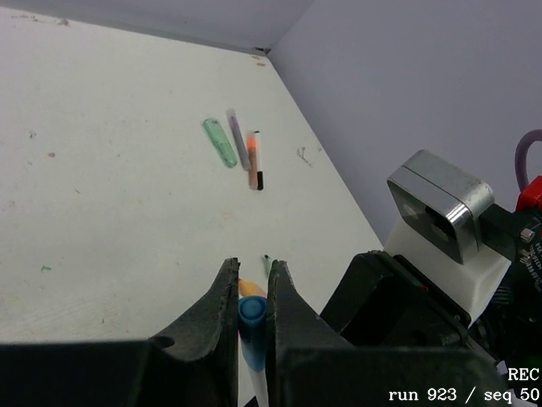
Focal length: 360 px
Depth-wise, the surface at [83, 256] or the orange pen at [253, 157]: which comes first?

surface at [83, 256]

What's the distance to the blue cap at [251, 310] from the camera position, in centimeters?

11.8

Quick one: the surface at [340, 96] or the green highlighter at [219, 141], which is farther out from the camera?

surface at [340, 96]

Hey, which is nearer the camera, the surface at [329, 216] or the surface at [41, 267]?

surface at [41, 267]

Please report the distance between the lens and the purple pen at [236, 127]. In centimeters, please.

61.2

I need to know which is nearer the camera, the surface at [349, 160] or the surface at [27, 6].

surface at [27, 6]

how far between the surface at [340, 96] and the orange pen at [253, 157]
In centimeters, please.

31.4

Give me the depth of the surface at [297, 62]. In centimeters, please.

85.1

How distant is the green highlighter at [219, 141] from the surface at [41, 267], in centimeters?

30.5

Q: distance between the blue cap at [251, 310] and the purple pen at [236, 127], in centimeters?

52.2

